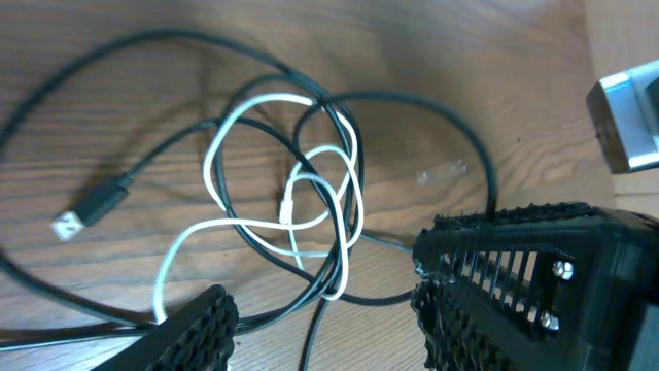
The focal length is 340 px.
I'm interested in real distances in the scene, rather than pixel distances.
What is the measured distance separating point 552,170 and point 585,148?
14.1cm

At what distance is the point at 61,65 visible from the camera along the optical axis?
186mm

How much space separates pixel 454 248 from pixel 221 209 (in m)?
0.15

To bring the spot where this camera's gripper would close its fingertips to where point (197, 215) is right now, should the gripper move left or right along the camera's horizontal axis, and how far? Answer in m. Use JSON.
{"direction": "left", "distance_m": 0.088}

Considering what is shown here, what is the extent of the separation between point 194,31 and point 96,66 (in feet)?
0.22

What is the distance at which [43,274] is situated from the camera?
17.4 centimetres

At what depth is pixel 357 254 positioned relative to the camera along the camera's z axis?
28.9cm

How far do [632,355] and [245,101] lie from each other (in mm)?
239

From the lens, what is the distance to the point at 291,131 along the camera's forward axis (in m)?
0.26

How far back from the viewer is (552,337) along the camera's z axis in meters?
0.13

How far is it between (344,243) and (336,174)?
6.1cm

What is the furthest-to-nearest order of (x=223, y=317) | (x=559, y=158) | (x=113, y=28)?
(x=559, y=158) > (x=113, y=28) > (x=223, y=317)

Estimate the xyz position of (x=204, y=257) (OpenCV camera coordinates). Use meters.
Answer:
(-0.084, 0.047, 0.219)

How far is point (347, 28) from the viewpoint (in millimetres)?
304

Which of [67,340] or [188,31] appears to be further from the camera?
[188,31]

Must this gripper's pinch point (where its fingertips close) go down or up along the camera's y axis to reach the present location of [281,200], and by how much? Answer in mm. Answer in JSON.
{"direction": "up", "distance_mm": 23}

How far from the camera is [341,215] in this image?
0.850ft

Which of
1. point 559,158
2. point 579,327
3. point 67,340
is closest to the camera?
point 579,327

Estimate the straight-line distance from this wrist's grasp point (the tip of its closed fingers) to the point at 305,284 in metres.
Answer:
0.17

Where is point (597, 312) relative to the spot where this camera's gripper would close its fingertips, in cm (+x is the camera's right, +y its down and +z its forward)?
(9.2, 1.0, 1.8)

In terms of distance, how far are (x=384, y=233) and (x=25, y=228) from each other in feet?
0.82

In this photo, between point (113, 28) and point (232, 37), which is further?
point (232, 37)

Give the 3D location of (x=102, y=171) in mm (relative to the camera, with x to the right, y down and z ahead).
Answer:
(-133, -8, 192)

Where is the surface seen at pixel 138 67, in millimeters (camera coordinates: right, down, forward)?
(-121, -74, 207)

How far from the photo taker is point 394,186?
12.62 inches

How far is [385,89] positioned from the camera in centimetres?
32.4

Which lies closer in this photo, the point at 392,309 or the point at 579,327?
the point at 579,327
